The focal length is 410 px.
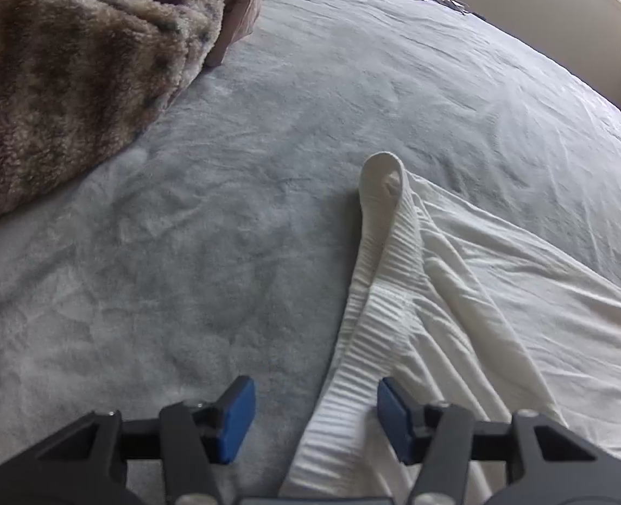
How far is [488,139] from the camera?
1.282 ft

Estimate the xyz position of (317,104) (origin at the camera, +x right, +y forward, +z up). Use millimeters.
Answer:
(6, 338, 129)

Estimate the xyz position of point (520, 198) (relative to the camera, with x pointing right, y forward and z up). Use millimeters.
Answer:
(189, 331, 52)

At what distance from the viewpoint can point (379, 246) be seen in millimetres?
221

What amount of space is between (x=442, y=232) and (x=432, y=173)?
0.274 ft

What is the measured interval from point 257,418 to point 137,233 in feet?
0.373

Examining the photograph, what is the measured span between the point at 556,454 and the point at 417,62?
552 millimetres

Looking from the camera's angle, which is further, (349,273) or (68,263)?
(349,273)

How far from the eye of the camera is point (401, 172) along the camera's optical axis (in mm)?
251

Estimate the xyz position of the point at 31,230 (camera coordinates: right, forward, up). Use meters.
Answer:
(-0.151, 0.184, 0.015)

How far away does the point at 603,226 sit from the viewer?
362mm

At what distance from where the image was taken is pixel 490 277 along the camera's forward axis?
0.767ft

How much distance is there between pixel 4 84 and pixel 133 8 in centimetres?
9.0

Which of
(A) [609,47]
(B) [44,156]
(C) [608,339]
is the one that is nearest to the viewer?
(B) [44,156]

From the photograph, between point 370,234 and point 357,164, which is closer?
point 370,234

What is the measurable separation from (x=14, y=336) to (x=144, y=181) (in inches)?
4.56

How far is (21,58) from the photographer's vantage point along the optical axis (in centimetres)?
15.8

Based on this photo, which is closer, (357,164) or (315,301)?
(315,301)

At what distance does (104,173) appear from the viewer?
0.222 metres

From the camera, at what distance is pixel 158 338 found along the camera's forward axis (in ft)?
0.543

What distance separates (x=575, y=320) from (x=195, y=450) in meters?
0.263

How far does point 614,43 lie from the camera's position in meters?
1.571

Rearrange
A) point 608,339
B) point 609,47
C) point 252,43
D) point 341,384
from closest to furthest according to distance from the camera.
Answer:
point 341,384
point 608,339
point 252,43
point 609,47
